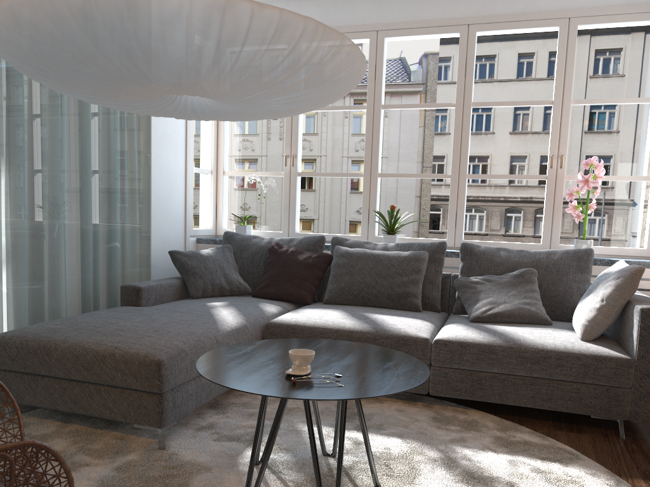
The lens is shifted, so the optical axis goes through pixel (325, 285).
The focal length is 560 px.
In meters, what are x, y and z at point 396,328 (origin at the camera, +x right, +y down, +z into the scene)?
(0.39, 0.24, 3.07)

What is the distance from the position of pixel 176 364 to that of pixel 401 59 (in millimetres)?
60823

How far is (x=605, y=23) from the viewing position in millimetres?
3874

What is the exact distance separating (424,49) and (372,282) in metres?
59.0

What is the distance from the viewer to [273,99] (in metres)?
2.20

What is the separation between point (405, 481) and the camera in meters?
2.15

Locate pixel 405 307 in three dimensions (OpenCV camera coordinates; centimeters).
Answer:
(52, 14, 359)

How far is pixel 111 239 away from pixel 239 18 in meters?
2.34

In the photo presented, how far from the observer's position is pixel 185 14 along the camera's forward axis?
1.64 m

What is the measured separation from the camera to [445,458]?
7.81 ft

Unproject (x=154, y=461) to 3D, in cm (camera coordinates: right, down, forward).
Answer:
(-68, 70, 225)

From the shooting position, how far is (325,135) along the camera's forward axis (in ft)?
203

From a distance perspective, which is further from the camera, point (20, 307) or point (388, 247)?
point (388, 247)

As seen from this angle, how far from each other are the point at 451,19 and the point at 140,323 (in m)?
3.17

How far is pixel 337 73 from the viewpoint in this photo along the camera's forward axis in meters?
2.09

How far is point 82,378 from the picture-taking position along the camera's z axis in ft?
7.99

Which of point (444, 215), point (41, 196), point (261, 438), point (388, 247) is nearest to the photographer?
point (261, 438)

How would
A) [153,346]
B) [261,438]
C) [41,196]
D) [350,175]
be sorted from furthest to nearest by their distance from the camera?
[350,175] → [41,196] → [153,346] → [261,438]

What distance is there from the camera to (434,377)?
2949mm

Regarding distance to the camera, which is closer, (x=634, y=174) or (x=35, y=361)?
(x=35, y=361)

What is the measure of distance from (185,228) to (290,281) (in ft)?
3.87

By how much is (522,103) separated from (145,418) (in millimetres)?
3383
